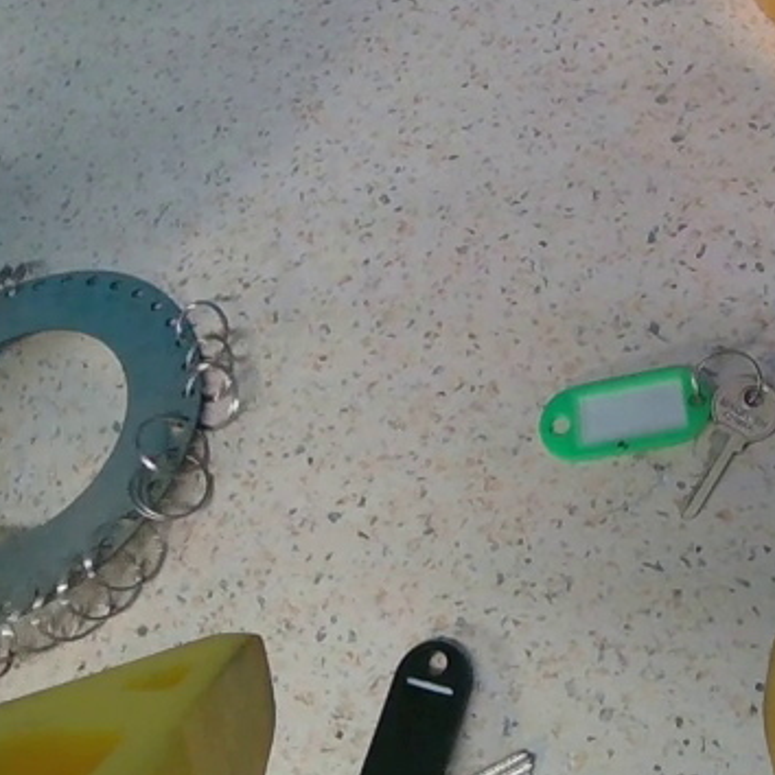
Q1. If the black key at x=414, y=734 should be pushed away from the green key at x=644, y=417, do the fingers go on its left or right side in the camera image?
A1. right

Q2. If this photo were rotated 180 degrees, would the black key at x=414, y=734 end up to the left or right of the green key at x=644, y=417?
A2. right

